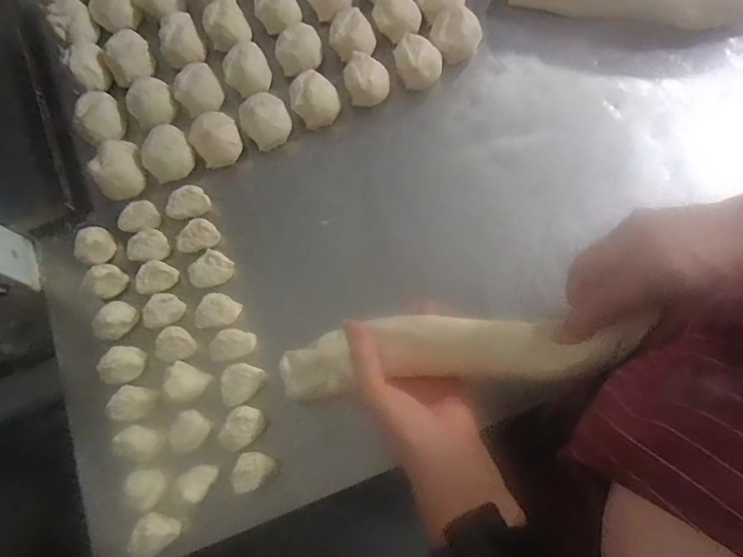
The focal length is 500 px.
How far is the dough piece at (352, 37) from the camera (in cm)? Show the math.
Endpoints: (338, 12), (370, 55)
True size ≈ 5.8 cm
Apparent size = √((370 − 338)² + (55 − 12)²) = 54 px
Depth = focal length × true size ÷ apparent size = 500 × 5.8 ÷ 54 = 53.7 cm
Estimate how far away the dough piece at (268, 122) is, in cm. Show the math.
Endpoints: (252, 95), (278, 147)
True size ≈ 6.0 cm
Apparent size = √((278 − 252)² + (147 − 95)²) = 58 px
Depth = focal length × true size ÷ apparent size = 500 × 6.0 ÷ 58 = 51.7 cm
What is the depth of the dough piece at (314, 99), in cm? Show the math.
Endpoints: (295, 77), (333, 122)
True size ≈ 6.1 cm
Apparent size = √((333 − 295)² + (122 − 77)²) = 59 px
Depth = focal length × true size ÷ apparent size = 500 × 6.1 ÷ 59 = 51.7 cm
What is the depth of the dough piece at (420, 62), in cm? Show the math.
Endpoints: (416, 34), (416, 91)
True size ≈ 6.0 cm
Apparent size = 91 − 34 = 57 px
Depth = focal length × true size ÷ apparent size = 500 × 6.0 ÷ 57 = 52.6 cm
